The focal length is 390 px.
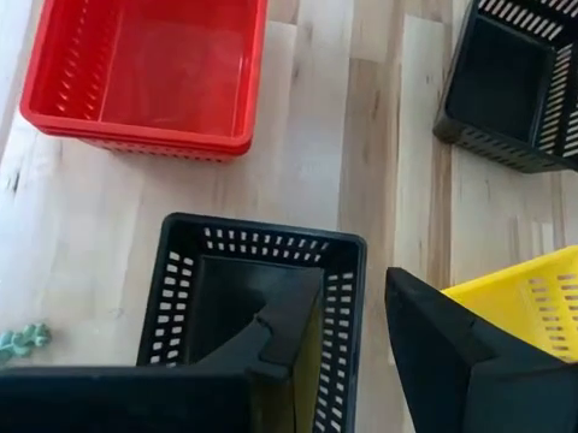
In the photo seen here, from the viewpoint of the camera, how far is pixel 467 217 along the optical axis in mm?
291

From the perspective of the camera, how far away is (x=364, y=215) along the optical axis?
0.28 m

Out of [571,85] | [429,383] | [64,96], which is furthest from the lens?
[571,85]

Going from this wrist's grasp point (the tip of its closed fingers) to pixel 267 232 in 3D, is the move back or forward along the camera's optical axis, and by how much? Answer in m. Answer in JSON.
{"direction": "forward", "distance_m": 0.117}

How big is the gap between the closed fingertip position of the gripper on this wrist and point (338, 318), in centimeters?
13.7

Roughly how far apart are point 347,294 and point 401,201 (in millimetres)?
95

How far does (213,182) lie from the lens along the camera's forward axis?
279mm

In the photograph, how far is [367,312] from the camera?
10.60 inches

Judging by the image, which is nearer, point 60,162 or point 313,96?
point 60,162

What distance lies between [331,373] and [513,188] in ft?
0.68

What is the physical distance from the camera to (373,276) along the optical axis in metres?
0.28

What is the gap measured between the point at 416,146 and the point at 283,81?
11.4 centimetres

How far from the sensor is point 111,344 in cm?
25.1

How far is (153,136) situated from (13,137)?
129 mm

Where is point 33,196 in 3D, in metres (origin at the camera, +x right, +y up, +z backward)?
(-0.165, 0.013, -0.266)

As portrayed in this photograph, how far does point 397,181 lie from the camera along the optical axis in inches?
11.49

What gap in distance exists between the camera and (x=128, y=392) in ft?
0.12

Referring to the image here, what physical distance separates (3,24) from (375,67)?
0.27m

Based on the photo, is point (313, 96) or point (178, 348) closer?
point (178, 348)

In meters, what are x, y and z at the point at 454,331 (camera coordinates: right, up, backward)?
(0.029, -0.020, -0.066)

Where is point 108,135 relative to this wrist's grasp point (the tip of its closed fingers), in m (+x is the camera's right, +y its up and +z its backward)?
(-0.113, 0.062, -0.104)

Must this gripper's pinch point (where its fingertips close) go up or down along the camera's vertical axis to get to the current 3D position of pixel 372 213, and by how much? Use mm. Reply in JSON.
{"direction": "up", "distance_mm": 22}

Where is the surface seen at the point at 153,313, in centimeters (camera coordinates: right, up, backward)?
(-6.9, -5.0, -20.6)

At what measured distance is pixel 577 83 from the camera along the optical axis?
0.29m

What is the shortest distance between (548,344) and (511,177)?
13.1cm

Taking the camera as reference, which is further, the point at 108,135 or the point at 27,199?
the point at 27,199

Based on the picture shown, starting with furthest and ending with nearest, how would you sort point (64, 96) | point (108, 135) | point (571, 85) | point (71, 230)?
1. point (571, 85)
2. point (71, 230)
3. point (64, 96)
4. point (108, 135)
